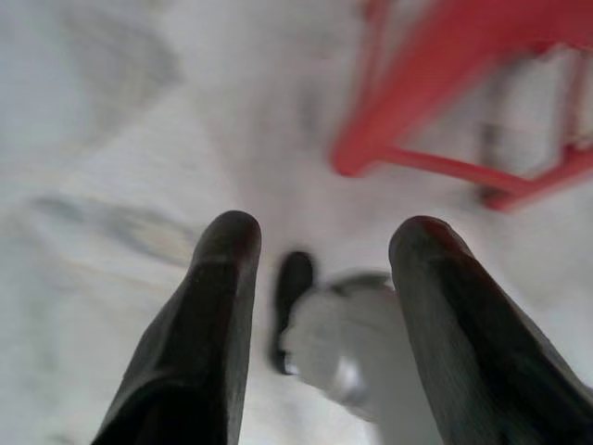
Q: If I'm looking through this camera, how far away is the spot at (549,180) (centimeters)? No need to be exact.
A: About 48 centimeters from the camera.
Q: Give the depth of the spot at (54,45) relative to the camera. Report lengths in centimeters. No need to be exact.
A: Its depth is about 76 centimeters.
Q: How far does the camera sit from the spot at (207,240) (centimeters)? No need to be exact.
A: About 9 centimeters.
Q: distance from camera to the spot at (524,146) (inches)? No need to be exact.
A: About 30 inches.
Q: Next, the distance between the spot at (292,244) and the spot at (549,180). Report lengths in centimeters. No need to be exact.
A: roughly 38 centimeters
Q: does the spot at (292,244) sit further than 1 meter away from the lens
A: Nope
